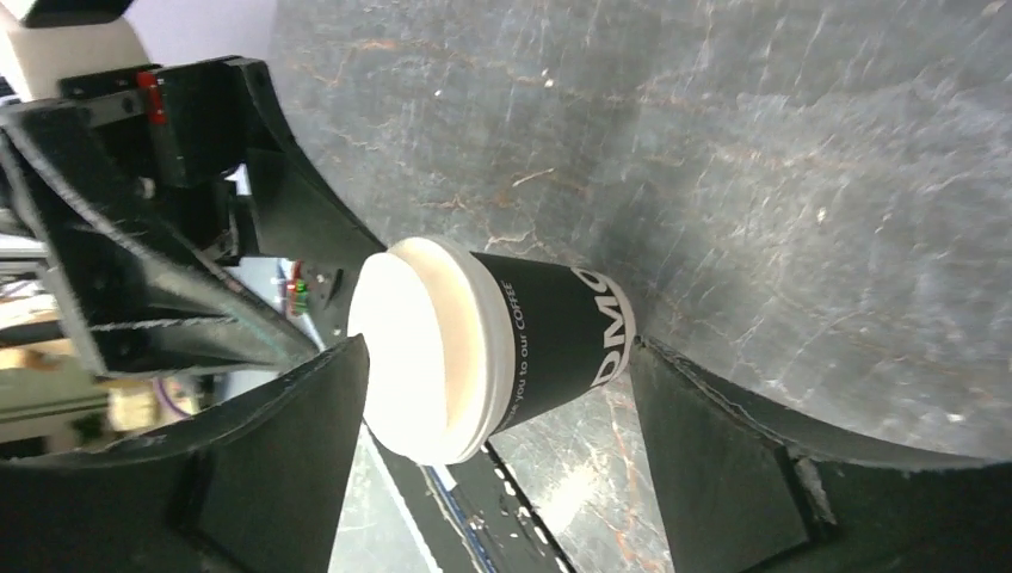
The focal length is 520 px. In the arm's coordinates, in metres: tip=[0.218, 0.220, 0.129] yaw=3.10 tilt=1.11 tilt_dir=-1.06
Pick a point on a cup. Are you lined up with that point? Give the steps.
Cup: at (500, 333)
Spot straight below the gripper: (694, 322)
Gap right in the picture ≈ -0.019 m
Gap up in the picture ≈ 0.001 m
Picture right, in the arm's axes = (cos(yaw), sin(yaw)) = (cos(3.10), sin(3.10)) = (-0.999, 0.042)
Picture up, in the arm's axes = (-sin(yaw), cos(yaw)) = (-0.042, -0.999)
Move = gap right · picture right + gap up · picture up = -0.019 · (-0.999, 0.042) + 0.001 · (-0.042, -0.999) = (0.019, -0.002) m
Goal = tip + move = (0.218, 0.220) + (0.019, -0.002) = (0.237, 0.218) m
Length of the move = √(0.019² + (-0.002)²) = 0.019 m
Lined up (within 0.02 m)? 0.019 < 0.02, so yes
